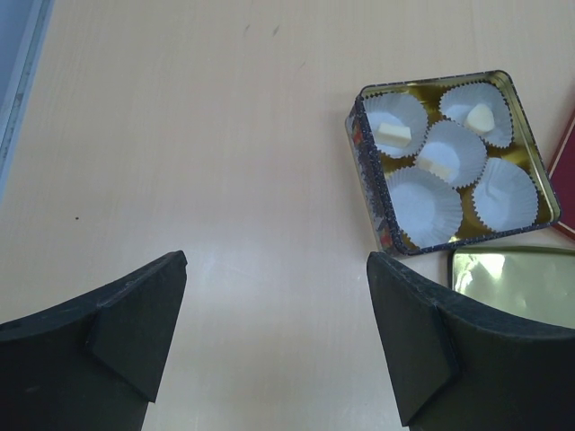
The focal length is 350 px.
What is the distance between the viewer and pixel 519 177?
0.362 m

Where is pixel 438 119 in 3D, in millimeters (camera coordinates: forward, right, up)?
(371, 158, 107)

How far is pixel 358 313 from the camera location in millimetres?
343

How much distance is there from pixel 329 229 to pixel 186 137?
0.582ft

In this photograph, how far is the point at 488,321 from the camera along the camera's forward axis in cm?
7.5

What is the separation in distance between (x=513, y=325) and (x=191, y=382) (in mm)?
303

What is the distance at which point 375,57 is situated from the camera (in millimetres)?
416

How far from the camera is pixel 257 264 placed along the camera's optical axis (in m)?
0.345

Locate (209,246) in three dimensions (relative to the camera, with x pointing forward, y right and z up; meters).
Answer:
(0.344, -0.079, -0.025)

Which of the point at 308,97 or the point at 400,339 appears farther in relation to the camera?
the point at 308,97

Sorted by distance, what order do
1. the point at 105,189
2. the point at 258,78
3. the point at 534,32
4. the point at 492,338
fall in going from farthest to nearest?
the point at 534,32 → the point at 258,78 → the point at 105,189 → the point at 492,338

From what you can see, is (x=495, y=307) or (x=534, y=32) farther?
(x=534, y=32)

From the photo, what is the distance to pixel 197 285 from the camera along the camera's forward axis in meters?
0.334

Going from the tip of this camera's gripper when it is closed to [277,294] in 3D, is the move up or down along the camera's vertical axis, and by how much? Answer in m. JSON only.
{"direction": "down", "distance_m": 0.056}

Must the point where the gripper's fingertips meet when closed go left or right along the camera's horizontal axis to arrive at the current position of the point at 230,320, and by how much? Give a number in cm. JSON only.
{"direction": "left", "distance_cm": 5.0}

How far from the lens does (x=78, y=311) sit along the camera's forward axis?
8.5cm

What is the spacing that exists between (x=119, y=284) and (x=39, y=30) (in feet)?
1.415

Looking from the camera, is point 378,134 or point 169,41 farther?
point 169,41

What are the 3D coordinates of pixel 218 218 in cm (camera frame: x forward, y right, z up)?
(35.2, -7.1, 0.2)

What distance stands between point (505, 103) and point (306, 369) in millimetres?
343

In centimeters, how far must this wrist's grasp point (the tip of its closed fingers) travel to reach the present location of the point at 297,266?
20.1

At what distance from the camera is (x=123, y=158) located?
1.169ft

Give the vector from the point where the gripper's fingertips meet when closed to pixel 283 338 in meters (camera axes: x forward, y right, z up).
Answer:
(0.181, 0.000, -0.095)

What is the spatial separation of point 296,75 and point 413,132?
145mm

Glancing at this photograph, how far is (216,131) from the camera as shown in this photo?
0.374 m

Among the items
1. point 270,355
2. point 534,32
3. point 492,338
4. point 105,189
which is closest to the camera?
point 492,338

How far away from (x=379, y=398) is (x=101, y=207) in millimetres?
323
